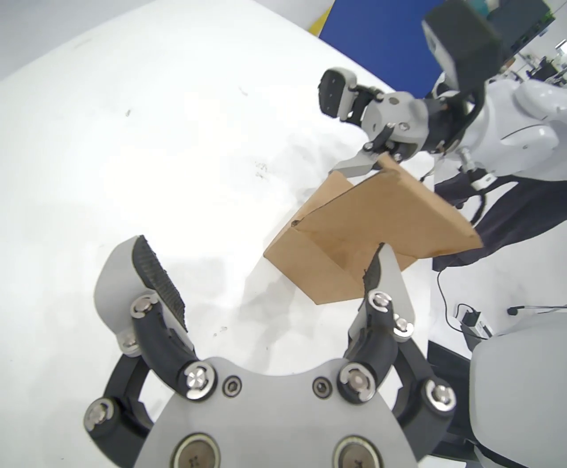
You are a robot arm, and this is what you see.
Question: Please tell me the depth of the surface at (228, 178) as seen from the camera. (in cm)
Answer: The z-distance from the camera to the surface at (228, 178) is 24.9 cm.

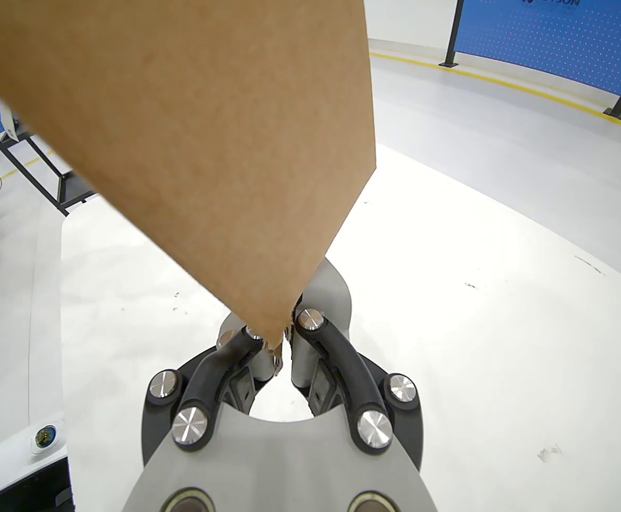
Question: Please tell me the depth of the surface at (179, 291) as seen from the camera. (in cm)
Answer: The z-distance from the camera to the surface at (179, 291) is 32.0 cm.

